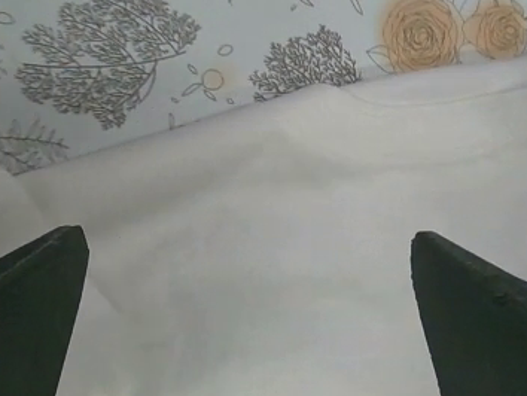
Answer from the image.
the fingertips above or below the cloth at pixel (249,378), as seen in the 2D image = above
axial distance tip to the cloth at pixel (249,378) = 1.4 cm
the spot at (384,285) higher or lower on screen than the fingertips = lower
